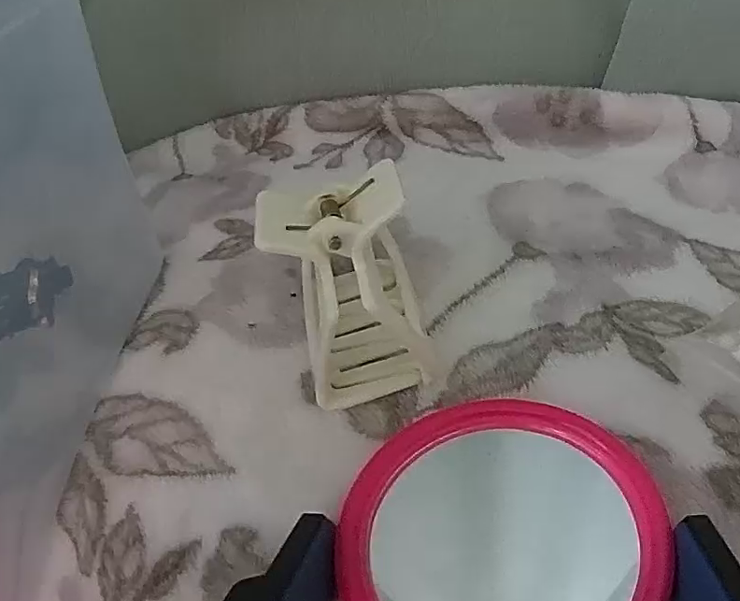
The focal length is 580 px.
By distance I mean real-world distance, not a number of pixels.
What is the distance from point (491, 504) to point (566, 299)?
67 millimetres

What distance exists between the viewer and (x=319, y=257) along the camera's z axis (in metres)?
0.127

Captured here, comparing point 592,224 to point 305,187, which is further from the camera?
point 305,187

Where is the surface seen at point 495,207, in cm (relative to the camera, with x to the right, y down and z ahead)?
(4.1, -3.2, 18.9)

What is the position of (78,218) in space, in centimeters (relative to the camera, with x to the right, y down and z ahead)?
(-8.8, -2.6, 15.5)

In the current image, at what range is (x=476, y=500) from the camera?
117 millimetres

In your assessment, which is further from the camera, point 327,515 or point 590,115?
point 590,115

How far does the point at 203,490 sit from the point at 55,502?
50 mm

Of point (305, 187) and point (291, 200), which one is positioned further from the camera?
point (305, 187)

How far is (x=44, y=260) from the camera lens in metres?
0.143

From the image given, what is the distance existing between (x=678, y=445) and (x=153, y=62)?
0.828 feet

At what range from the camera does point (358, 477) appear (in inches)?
4.87

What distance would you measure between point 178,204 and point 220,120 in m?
0.052

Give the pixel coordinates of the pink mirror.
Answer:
(504, 561)

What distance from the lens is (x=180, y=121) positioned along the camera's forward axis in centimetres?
26.0

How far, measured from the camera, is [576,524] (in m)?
0.107

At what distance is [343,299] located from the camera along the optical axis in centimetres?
12.9

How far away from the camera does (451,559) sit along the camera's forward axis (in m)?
0.109
